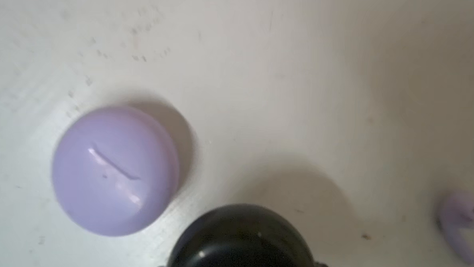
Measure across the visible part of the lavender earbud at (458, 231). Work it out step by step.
Physical size: about 2.9 cm
Edge pixels: (458, 191), (458, 255)
Size in the image = 255 - 191 = 64 px
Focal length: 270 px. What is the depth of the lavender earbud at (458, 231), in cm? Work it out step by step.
Distance from the camera = focal length * physical size / size in the image = 270 * 2.9 / 64 = 12.2 cm
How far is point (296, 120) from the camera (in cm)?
12.2
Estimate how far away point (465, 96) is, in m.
0.123
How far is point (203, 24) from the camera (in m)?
0.119
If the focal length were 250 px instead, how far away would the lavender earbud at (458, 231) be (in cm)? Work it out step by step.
Distance from the camera = focal length * physical size / size in the image = 250 * 2.9 / 64 = 11.3 cm
